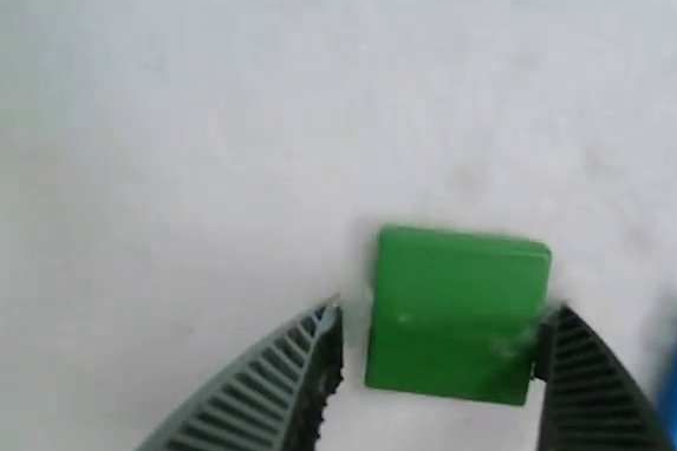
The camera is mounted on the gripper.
**Question:** Is the green square over 2cm wide? Yes or no?
**Answer:** yes

**Question:** For horizontal centring in the photo, must the green square travel left or right?
**Answer:** left

